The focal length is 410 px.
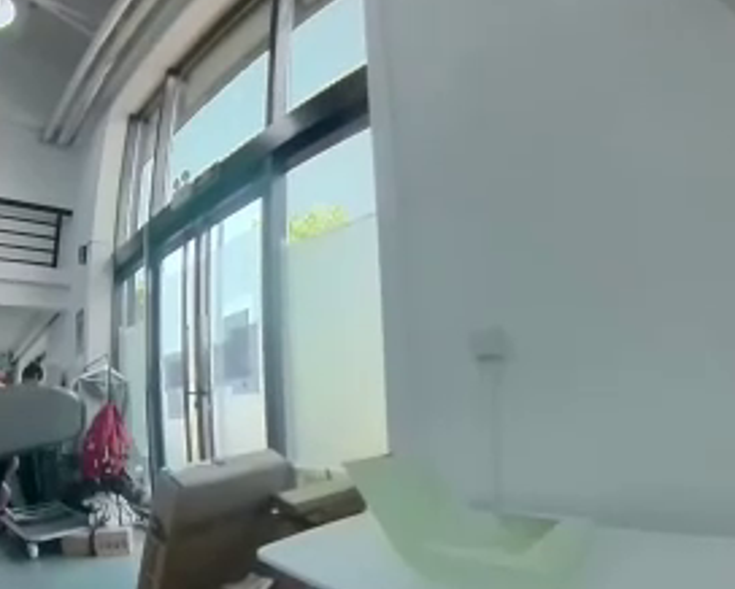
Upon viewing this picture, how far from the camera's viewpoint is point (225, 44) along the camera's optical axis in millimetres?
3528

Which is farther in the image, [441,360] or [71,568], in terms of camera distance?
[71,568]

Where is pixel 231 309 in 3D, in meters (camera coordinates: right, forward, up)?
(-0.873, 2.551, -0.075)

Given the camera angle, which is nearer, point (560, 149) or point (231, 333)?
point (560, 149)

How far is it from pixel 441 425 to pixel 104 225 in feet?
14.728

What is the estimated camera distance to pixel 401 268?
1389 mm

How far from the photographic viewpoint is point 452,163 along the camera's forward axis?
1.351 m

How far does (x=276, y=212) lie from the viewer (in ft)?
7.788

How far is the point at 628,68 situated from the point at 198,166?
10.202 ft

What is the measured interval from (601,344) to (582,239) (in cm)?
28.8

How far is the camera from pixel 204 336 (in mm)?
2714

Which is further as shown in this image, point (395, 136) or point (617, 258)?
point (395, 136)

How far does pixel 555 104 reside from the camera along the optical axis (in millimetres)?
1152

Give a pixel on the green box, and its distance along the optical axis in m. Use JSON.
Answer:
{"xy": [458, 522], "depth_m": 0.834}

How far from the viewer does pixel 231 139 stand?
9.813ft

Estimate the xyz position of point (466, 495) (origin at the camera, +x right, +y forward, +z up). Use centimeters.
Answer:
(30.3, 109.2, -59.6)

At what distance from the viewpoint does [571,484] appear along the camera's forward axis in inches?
35.86

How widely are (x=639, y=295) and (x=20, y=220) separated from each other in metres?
6.309
